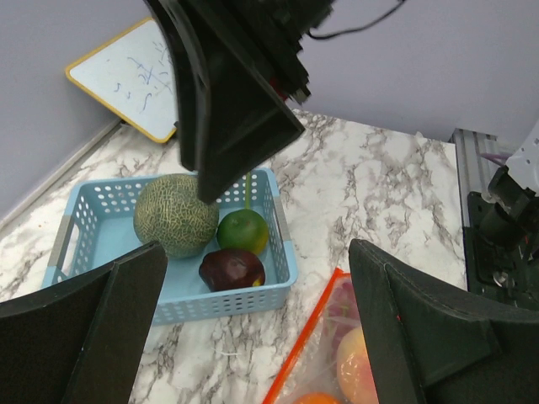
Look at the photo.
A gripper closing on the grey-green melon needs an opening of about 110 mm.
Of the grey-green melon and the blue basket, the one sitting further away is the blue basket.
The blue basket seen at (96, 235) lies at a distance from the green fruit seen at (242, 229) of about 234 mm.
